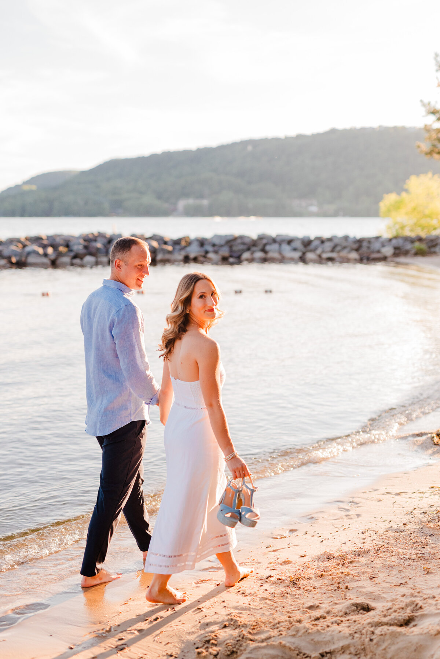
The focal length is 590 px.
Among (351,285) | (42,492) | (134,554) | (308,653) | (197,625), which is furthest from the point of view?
(351,285)

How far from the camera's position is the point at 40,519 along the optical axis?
5164mm

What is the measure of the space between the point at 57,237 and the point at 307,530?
4313cm

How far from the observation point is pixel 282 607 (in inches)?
126

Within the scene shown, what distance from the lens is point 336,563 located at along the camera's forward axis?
12.1ft

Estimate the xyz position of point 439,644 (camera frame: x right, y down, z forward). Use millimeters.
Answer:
(930, 1336, 2490)

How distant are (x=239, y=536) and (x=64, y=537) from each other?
4.77 ft

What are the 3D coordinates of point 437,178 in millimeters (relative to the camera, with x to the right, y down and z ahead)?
(16955, -11756, 45719)

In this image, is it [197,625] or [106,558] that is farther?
[106,558]

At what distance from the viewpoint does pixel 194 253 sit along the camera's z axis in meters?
40.1

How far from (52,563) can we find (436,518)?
2.83 meters

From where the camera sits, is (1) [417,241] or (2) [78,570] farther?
(1) [417,241]

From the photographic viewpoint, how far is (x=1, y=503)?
17.9 ft

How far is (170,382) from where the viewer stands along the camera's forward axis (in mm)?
3578

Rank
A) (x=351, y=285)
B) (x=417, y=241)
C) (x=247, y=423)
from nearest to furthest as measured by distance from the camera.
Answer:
(x=247, y=423) → (x=351, y=285) → (x=417, y=241)

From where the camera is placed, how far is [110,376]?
12.0 feet

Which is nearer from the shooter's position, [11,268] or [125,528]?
[125,528]

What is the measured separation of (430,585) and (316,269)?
1246 inches

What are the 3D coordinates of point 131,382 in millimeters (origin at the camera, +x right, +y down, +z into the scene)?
(-540, 325, 3576)

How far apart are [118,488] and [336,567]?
4.74 ft

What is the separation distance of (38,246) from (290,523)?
126 ft

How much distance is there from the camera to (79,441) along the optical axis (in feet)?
23.6

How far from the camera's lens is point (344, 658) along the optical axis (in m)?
2.61
